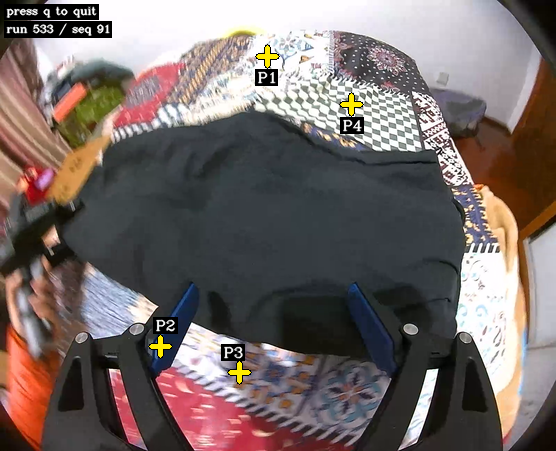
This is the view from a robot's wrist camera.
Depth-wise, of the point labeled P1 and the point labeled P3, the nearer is the point labeled P3.
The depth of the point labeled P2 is 6.3 cm.
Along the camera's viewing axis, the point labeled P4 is 30.4 cm out.
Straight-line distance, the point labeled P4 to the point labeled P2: 39.8 cm.
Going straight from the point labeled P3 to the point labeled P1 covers 52.9 cm.
